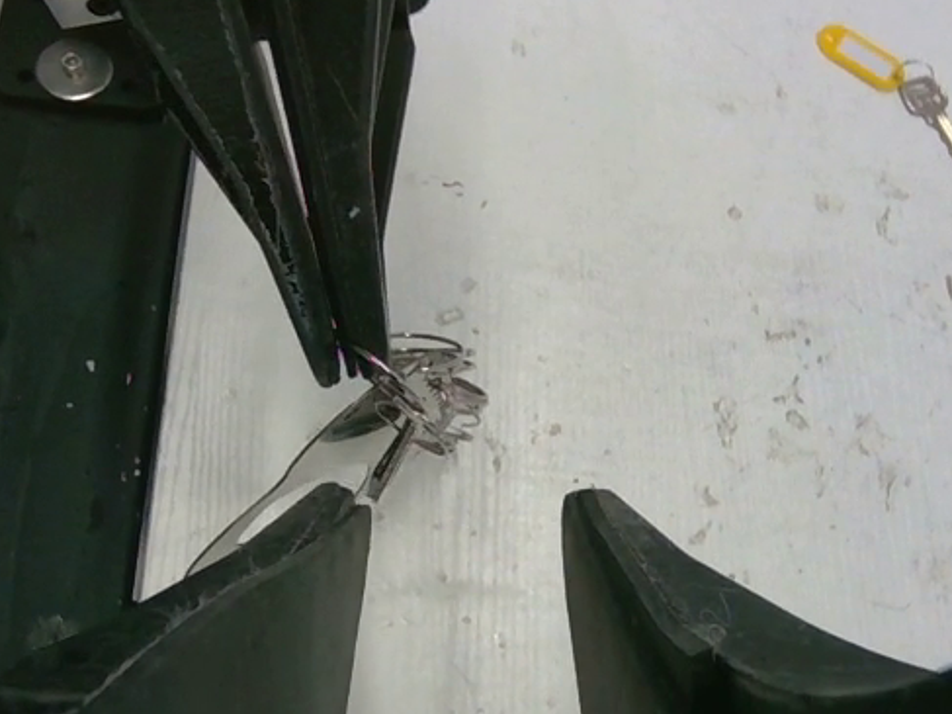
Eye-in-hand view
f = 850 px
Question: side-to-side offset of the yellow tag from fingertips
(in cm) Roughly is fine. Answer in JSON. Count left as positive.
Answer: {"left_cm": -19}

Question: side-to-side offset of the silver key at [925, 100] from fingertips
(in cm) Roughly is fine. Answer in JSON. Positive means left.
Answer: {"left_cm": -23}

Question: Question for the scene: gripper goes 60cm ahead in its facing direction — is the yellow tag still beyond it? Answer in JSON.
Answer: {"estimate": false}

